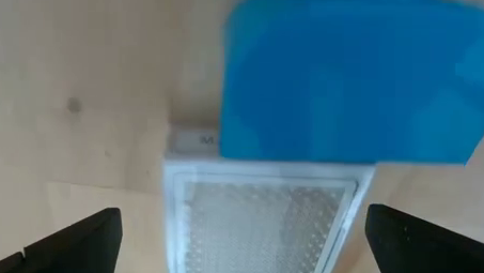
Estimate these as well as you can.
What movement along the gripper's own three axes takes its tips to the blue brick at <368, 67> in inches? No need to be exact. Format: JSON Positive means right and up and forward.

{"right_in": 1, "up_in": 2, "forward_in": -1}

